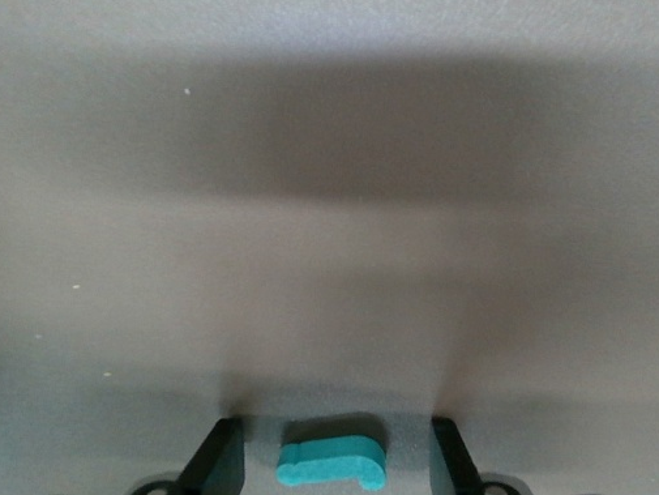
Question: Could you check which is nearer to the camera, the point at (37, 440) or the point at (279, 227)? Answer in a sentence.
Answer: The point at (279, 227) is nearer the lens.

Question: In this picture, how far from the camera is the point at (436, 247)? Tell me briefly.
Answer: 124 mm.

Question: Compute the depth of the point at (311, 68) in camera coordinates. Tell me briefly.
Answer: Depth: 110 mm.

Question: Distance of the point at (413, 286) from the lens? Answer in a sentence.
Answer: It's about 129 mm away.

